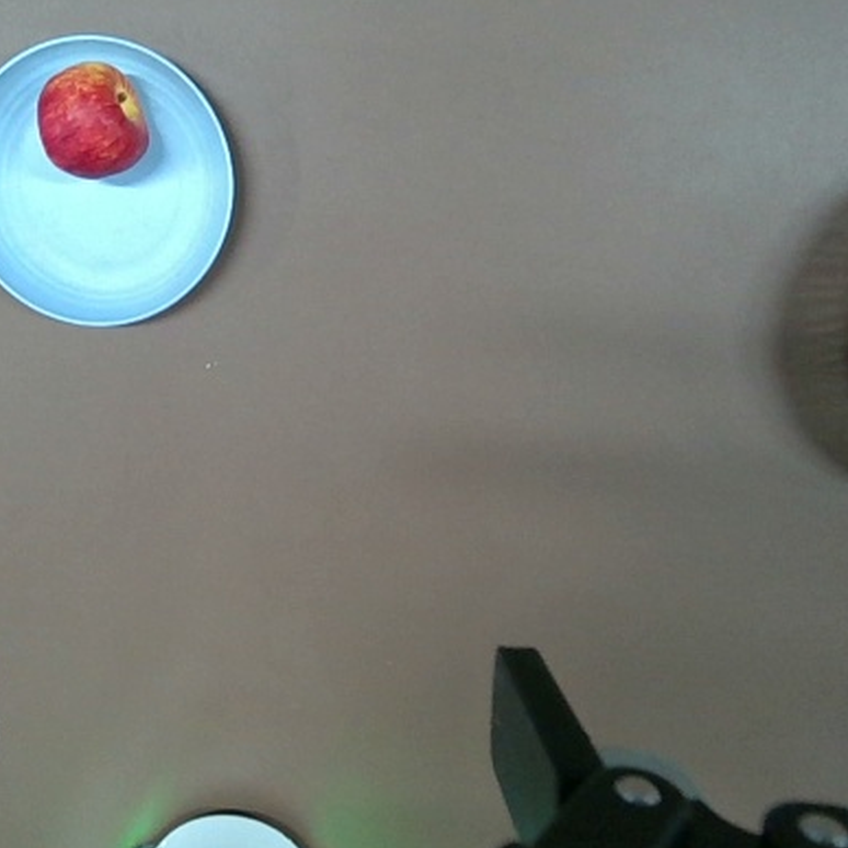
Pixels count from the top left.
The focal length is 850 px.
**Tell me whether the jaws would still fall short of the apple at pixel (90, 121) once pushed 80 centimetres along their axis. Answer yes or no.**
no

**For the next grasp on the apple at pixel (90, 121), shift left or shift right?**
For the apple at pixel (90, 121), it's left.

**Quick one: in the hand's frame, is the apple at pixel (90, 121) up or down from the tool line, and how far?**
It's 18.1 centimetres up.

